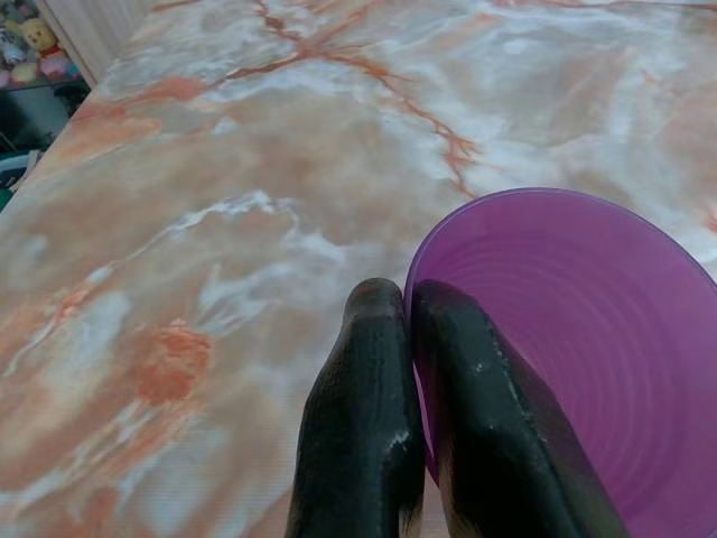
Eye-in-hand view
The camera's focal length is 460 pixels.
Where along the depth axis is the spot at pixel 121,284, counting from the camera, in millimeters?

249 millimeters.

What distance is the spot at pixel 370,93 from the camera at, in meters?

0.341 meters.

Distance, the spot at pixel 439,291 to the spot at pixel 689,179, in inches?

8.7 inches.

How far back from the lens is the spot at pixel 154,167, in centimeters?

32.2 centimeters.

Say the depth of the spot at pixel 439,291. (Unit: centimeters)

8.7 centimeters.

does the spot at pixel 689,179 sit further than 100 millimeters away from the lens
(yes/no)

Yes.

